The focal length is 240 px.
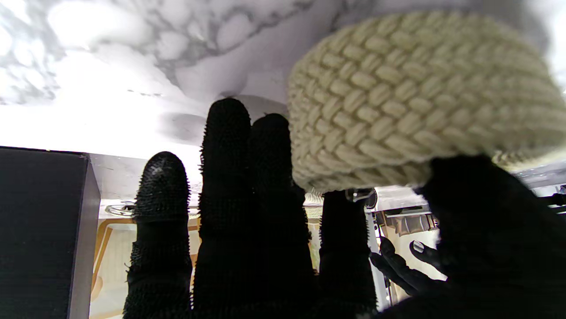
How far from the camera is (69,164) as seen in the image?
0.13m

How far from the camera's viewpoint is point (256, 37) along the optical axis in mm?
67

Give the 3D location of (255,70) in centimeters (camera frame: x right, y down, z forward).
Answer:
(-0.7, -3.0, 8.0)

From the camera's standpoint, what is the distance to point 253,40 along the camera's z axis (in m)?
0.07

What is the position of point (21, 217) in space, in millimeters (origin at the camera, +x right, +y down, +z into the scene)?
(-122, 26, 113)

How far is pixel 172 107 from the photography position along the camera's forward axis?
0.321 ft

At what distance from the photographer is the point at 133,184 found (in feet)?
0.68

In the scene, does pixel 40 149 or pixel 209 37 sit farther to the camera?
pixel 40 149

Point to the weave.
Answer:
(398, 97)

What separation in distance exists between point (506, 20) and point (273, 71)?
0.227 feet

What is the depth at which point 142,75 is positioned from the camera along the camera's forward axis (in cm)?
7.7

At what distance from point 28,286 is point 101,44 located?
4.71 inches

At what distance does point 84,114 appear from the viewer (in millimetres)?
95

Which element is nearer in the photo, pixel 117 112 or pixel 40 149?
pixel 117 112

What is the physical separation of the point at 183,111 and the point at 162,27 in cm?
4.3

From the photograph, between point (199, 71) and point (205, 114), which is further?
point (205, 114)

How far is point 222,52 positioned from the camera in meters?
0.07

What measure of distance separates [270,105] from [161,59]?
45 millimetres
